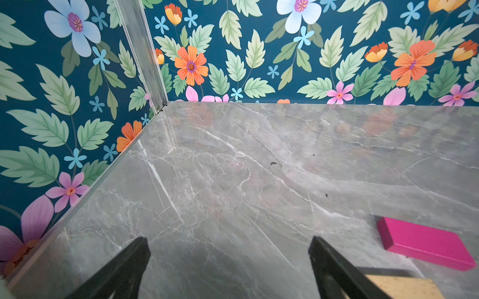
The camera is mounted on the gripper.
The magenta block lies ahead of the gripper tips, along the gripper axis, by 4.7 cm.
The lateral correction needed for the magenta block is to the right.
